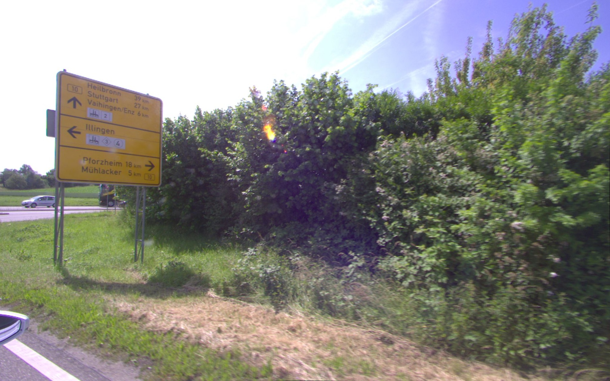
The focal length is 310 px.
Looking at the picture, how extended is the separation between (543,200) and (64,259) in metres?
10.6

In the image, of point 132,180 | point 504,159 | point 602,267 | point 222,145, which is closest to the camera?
point 602,267

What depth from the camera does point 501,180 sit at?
4893 millimetres

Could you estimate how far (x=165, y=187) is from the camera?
1058 centimetres

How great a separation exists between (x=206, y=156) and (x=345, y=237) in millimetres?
7212

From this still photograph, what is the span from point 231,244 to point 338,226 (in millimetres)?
3582

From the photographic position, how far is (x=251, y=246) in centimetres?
914

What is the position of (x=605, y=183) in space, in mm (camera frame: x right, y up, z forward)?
(3649, 143, 3793)

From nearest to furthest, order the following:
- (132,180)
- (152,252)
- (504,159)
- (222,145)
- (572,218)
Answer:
(572,218) → (504,159) → (132,180) → (152,252) → (222,145)

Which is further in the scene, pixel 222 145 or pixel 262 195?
pixel 222 145

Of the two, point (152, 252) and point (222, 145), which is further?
point (222, 145)

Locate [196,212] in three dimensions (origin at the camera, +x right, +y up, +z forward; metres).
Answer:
(-4.12, -0.59, 11.78)

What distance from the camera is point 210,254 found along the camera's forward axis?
872 centimetres

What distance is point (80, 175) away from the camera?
7.61 metres

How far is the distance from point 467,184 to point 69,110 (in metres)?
8.82

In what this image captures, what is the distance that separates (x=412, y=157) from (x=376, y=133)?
1.90m

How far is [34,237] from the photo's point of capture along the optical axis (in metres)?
13.1

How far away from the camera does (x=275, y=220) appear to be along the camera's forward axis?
10.7 metres

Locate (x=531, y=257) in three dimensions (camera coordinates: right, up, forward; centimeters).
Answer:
(308, -80, 426)

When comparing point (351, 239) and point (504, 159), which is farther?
point (351, 239)

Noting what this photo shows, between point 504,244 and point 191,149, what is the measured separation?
1054 cm

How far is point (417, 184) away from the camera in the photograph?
19.9 ft

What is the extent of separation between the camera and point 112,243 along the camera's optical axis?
11192mm
